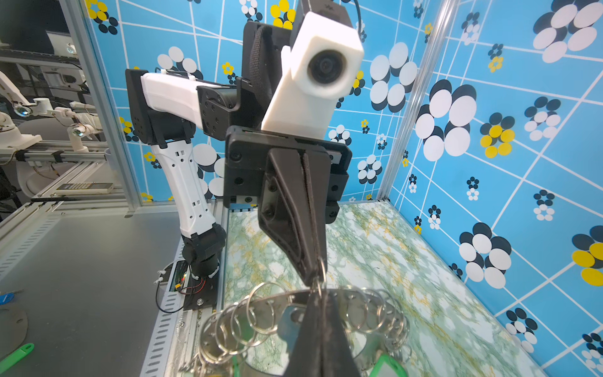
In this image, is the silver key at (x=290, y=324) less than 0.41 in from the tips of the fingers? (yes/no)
No

